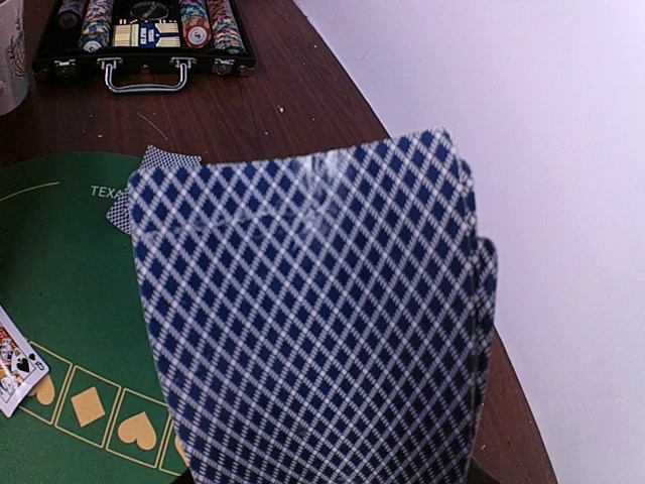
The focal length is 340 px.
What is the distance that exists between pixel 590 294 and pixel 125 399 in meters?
0.514

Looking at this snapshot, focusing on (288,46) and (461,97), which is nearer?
(461,97)

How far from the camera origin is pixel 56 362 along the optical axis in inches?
7.92

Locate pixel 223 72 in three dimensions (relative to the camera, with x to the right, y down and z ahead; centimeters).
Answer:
(-13.8, -22.2, 40.4)

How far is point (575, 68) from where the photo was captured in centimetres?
29.4

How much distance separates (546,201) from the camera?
37.0 centimetres

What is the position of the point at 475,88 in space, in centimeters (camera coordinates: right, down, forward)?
(20.3, -20.7, 40.8)

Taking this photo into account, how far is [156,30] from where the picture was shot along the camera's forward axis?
1.190ft

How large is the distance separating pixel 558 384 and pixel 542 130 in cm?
35.7

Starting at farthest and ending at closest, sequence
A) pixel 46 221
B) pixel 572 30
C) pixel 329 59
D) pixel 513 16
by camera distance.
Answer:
pixel 329 59, pixel 513 16, pixel 572 30, pixel 46 221

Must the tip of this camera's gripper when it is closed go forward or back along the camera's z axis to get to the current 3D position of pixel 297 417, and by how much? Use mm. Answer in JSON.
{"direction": "back", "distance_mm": 35}

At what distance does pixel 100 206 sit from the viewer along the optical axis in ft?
0.890

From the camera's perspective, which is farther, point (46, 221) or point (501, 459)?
point (501, 459)

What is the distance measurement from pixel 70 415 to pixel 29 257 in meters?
0.139

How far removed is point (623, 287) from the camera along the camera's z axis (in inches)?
12.01

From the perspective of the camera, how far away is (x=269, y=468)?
56 millimetres

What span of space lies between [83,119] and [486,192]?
0.514 meters

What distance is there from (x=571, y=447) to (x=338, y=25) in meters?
0.841

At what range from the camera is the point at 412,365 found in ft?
0.194

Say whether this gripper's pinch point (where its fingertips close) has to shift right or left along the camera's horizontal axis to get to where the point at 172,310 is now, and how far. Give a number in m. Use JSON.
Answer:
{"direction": "left", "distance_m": 0.026}

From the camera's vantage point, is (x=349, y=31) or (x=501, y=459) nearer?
(x=501, y=459)

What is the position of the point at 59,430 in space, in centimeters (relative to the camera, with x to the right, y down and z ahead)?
(-20.7, 14.8, 17.9)

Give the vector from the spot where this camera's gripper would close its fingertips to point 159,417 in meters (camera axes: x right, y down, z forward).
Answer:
(-0.135, 0.088, 0.133)

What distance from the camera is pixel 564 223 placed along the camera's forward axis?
357 mm

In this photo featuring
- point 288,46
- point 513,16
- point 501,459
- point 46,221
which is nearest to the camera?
point 46,221

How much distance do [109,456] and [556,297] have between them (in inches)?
20.50

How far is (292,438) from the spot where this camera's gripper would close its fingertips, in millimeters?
39
